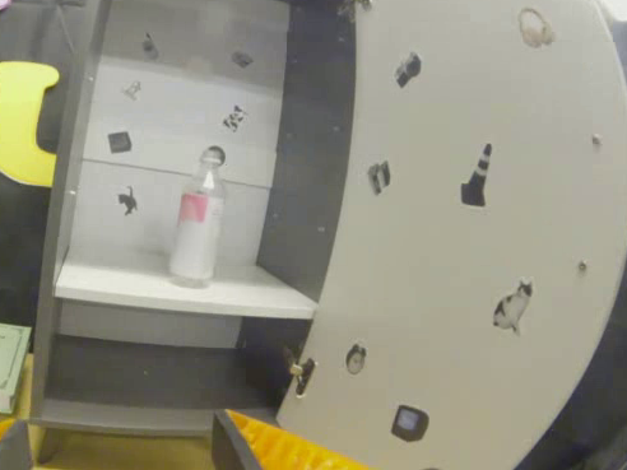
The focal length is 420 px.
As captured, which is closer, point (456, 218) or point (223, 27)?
point (456, 218)

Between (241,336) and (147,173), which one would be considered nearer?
(147,173)

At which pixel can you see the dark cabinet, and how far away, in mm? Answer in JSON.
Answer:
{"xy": [72, 177], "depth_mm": 402}

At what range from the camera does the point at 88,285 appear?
16.57 inches

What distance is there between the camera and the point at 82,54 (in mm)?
345

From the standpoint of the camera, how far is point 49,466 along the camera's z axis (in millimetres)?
434

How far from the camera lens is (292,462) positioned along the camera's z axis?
4.60 inches

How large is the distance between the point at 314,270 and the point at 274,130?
357 millimetres

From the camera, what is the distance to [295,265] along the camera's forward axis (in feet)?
2.195

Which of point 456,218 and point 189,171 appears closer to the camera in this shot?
point 456,218

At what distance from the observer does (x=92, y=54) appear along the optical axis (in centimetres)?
38.9

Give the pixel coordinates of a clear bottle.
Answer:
[196,222]

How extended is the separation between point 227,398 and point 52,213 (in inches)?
17.33

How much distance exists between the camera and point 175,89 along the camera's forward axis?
0.687m

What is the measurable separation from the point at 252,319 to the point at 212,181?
352mm

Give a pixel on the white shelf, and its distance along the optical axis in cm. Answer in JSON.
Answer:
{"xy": [136, 285], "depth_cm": 47.4}

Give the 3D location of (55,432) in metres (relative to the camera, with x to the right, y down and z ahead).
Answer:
(-0.332, 0.340, 0.439)

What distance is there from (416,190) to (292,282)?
30.0cm

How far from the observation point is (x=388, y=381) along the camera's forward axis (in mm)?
425

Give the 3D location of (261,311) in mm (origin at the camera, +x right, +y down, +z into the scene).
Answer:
(-64, 113, 528)
